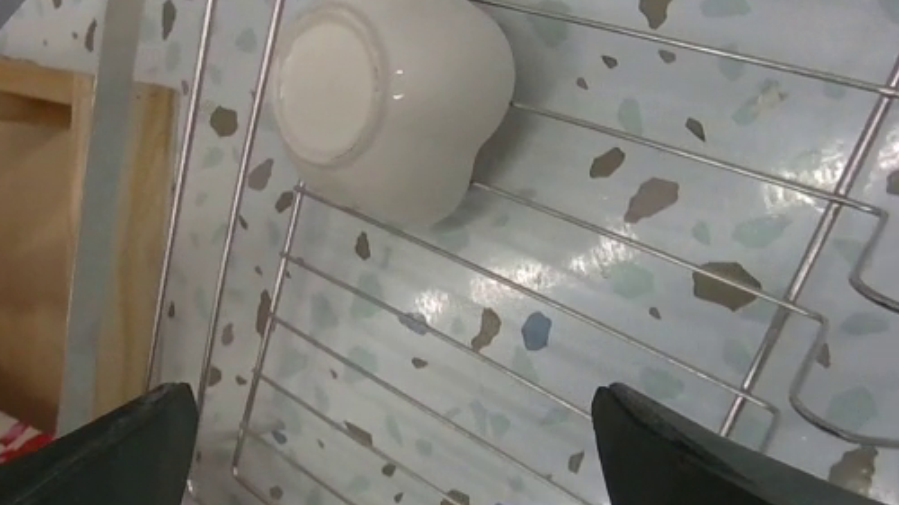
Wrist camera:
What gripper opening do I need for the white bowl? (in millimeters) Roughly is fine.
roughly 83 mm
